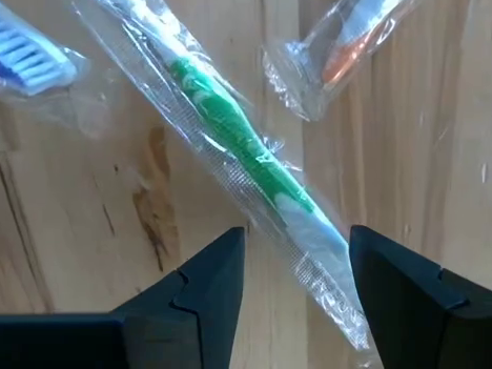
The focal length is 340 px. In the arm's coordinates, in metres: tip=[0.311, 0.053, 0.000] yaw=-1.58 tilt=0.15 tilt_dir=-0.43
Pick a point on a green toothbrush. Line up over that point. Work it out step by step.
Green toothbrush: at (232, 117)
Where the gripper would land: (301, 232)
Error right in the picture ≈ -0.022 m
Error up in the picture ≈ 0.038 m
Picture right, in the arm's axes = (cos(yaw), sin(yaw)) = (cos(-1.58), sin(-1.58)) = (-0.009, -1.000)
Picture up, in the arm's axes = (-sin(yaw), cos(yaw)) = (1.000, -0.009)
Move = error right × picture right + error up × picture up = -0.022 × (-0.009, -1.000) + 0.038 × (1.000, -0.009) = (0.038, 0.022) m
New position = tip + move = (0.311, 0.053) + (0.038, 0.022) = (0.349, 0.075) m
Distance to move = √(0.038² + 0.022²) = 0.044 m
Already lined up (within 0.02 m)? 0.044 ≥ 0.02, so no
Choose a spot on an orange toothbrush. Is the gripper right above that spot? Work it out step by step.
Orange toothbrush: at (353, 38)
Where the gripper would land: (301, 232)
Error right in the picture ≈ 0.014 m
Error up in the picture ≈ 0.061 m
Picture right, in the arm's axes = (cos(yaw), sin(yaw)) = (cos(-1.58), sin(-1.58)) = (-0.009, -1.000)
Picture up, in the arm's axes = (-sin(yaw), cos(yaw)) = (1.000, -0.009)
Move = error right × picture right + error up × picture up = 0.014 × (-0.009, -1.000) + 0.061 × (1.000, -0.009) = (0.061, -0.015) m
New position = tip + move = (0.311, 0.053) + (0.061, -0.015) = (0.372, 0.038) m
Distance to move = √(0.061² + (-0.015)²) = 0.063 m
Lined up (within 0.02 m)? 0.063 ≥ 0.02, so no
